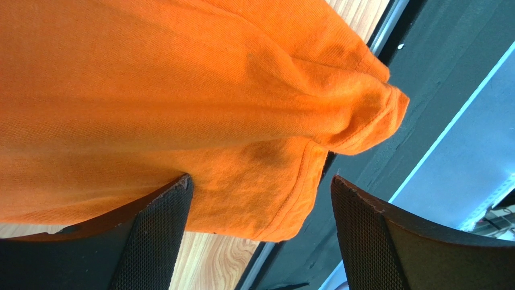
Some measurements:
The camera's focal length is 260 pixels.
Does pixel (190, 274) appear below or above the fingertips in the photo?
In the photo, pixel (190, 274) is below the fingertips.
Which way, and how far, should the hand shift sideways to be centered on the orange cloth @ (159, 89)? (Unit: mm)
43 millimeters to the left.
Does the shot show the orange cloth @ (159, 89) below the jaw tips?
No.
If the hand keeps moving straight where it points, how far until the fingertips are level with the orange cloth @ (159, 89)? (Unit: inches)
Still 0.4 inches.
